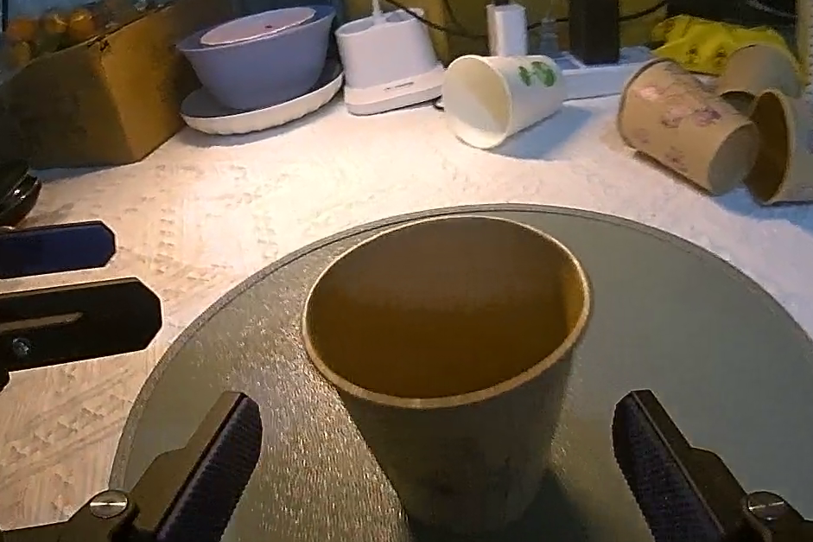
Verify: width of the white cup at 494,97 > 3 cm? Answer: Yes
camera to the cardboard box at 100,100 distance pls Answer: 41.5 cm
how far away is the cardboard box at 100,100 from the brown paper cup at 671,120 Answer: 48.3 cm
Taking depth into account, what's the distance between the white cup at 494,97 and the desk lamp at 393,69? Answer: 17.2 cm
